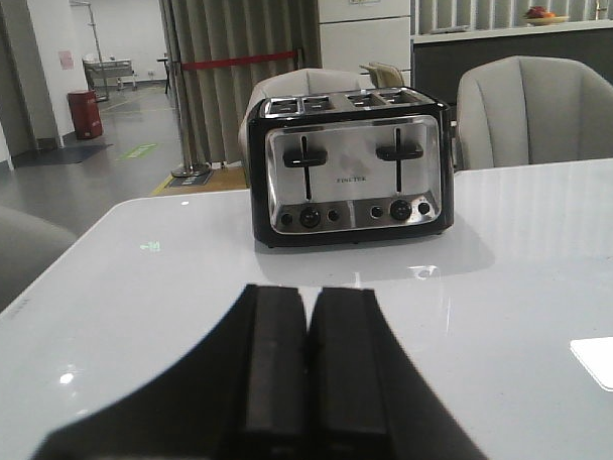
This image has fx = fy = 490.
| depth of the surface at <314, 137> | 60.0 cm |
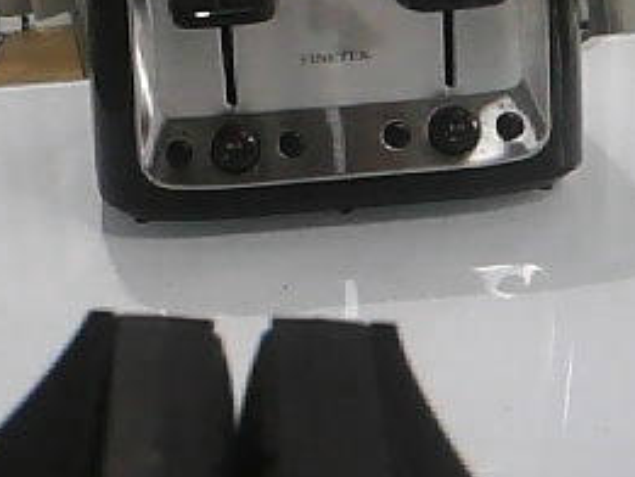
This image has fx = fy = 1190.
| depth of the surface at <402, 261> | 60.5 cm |
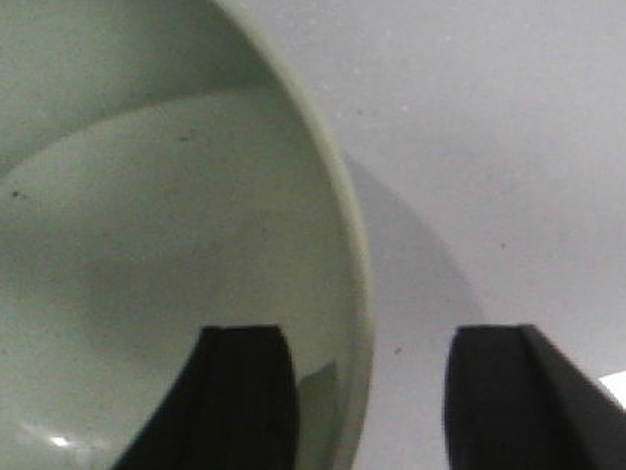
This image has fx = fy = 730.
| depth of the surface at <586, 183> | 15.9 cm |
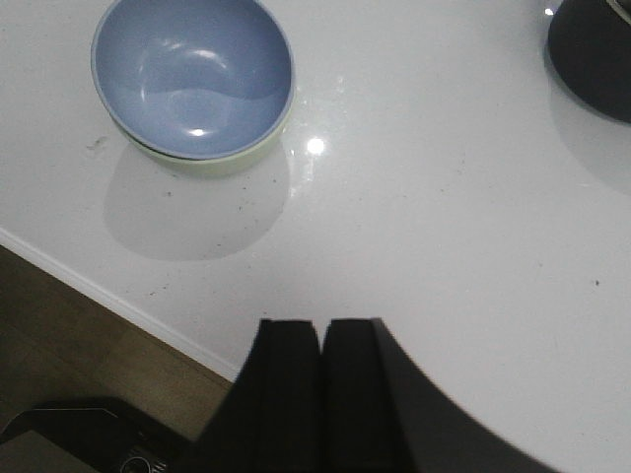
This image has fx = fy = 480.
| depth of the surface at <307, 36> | 44.9 cm |
